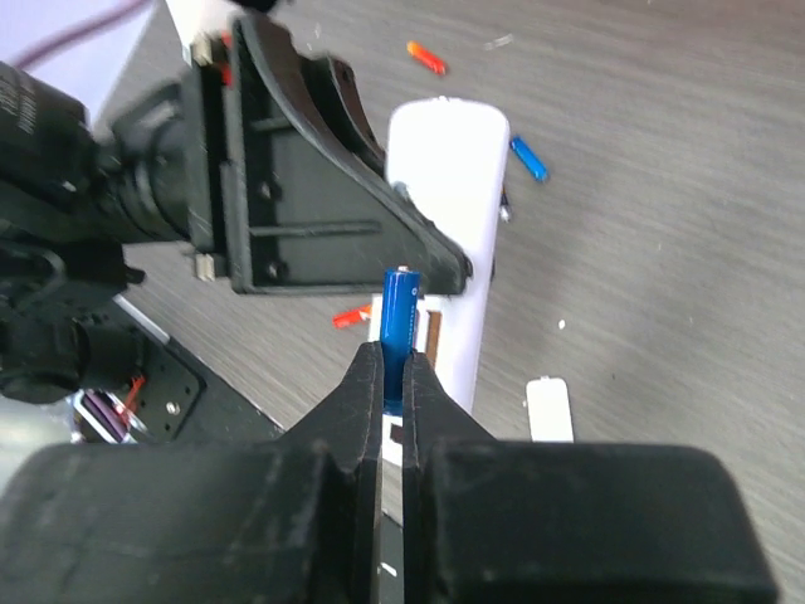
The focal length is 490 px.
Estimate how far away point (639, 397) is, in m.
0.32
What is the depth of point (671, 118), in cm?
34.4
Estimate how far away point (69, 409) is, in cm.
51.4
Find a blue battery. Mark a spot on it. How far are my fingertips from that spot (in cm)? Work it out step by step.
Where the fingertips would meet: at (395, 361), depth ≈ 14.9 cm
Blue battery: at (398, 313), depth ≈ 13.8 cm
Forward = object depth - fingertip depth = 13.8 - 14.9 = -1.1 cm
Right of the fingertips ≈ 0.1 cm
Down from the fingertips ≈ -1.5 cm
Straight-line distance = sqrt(forward^2 + right^2 + down^2) = sqrt((-1.1)^2 + 0.1^2 + (-1.5)^2) = 1.9 cm
